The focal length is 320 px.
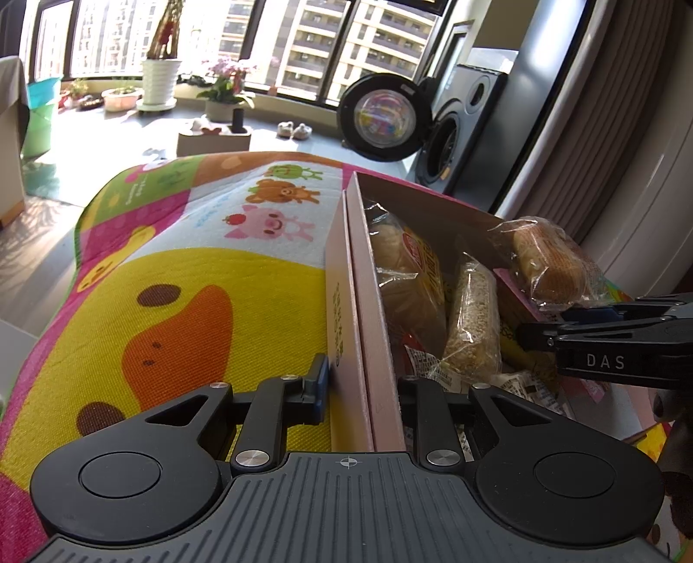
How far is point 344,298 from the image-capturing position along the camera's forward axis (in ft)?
0.483

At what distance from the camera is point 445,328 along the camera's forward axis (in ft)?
0.562

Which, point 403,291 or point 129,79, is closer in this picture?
point 403,291

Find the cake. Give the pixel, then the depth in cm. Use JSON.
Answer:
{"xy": [545, 269], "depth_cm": 17.8}

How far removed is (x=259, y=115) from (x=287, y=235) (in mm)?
2294

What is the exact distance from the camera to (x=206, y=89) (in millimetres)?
1880

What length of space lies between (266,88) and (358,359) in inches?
99.98

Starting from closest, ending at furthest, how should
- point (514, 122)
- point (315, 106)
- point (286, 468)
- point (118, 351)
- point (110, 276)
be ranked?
point (286, 468)
point (118, 351)
point (110, 276)
point (514, 122)
point (315, 106)

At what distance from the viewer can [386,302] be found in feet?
0.533

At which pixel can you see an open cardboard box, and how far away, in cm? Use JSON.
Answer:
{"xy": [359, 277], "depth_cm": 13.7}

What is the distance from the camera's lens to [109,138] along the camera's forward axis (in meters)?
1.379

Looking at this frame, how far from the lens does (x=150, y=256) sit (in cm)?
21.0

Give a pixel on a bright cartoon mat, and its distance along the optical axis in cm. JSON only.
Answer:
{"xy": [195, 282], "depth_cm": 18.4}

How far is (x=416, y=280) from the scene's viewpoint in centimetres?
16.9

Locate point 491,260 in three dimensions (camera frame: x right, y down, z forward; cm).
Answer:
(11.1, -1.9, 22.8)

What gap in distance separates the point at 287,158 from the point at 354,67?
219.9 cm

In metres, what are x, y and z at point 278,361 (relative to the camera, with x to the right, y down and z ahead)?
(-0.034, 0.039, 0.159)

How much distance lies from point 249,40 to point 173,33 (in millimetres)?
580

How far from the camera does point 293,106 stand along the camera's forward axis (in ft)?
6.879

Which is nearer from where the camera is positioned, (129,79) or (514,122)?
(514,122)
